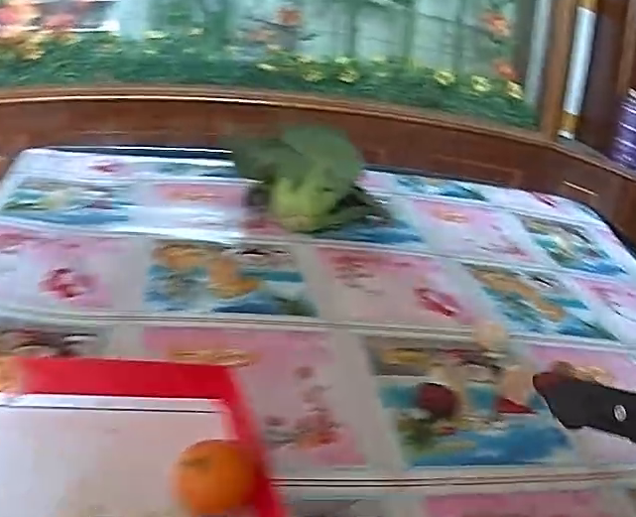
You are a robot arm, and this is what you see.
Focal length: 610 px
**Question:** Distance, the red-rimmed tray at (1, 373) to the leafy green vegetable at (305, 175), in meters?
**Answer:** 0.352m

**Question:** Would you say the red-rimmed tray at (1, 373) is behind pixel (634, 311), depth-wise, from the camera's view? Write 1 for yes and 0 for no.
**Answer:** 0

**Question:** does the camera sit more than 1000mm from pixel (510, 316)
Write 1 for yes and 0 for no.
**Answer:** 0

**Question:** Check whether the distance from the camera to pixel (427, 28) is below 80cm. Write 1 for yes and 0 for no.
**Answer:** 0

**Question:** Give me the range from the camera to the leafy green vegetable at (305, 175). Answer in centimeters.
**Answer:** 55.8cm

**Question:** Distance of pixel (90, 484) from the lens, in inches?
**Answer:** 9.5in

